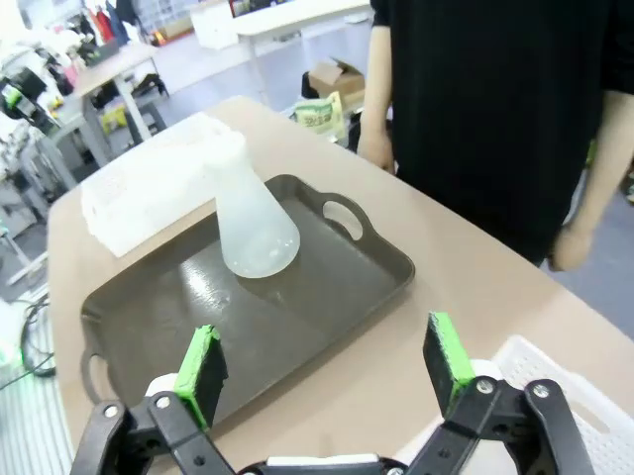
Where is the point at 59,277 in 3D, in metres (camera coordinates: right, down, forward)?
(-0.474, 0.058, 0.540)

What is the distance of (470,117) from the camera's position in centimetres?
42.9

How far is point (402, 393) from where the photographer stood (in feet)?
1.08

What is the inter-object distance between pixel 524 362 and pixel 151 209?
1.763ft

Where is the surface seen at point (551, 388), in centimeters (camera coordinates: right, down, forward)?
(6.5, 4.0, 8.0)

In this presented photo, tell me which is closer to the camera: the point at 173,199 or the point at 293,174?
the point at 173,199

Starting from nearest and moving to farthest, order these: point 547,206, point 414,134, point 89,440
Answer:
point 89,440
point 547,206
point 414,134

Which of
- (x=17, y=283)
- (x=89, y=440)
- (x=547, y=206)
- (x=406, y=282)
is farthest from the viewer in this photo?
(x=17, y=283)

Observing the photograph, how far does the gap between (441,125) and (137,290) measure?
0.50m

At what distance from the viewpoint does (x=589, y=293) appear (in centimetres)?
118.4

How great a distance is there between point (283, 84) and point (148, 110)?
4.137ft

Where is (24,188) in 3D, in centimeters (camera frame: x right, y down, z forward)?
(-186.6, -36.4, 172.0)

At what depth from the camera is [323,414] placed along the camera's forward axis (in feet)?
1.08

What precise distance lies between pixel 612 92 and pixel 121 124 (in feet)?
12.69

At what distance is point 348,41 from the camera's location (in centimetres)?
381.0

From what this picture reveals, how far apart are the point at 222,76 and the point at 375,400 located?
13.186 feet

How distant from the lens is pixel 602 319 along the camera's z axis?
0.33 meters

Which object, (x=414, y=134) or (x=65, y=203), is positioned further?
(x=65, y=203)

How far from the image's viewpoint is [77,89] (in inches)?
71.05

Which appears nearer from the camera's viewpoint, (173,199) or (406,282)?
(406,282)

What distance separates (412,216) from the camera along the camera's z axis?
0.49 m

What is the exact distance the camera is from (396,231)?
1.557ft

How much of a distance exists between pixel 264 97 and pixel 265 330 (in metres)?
1.85
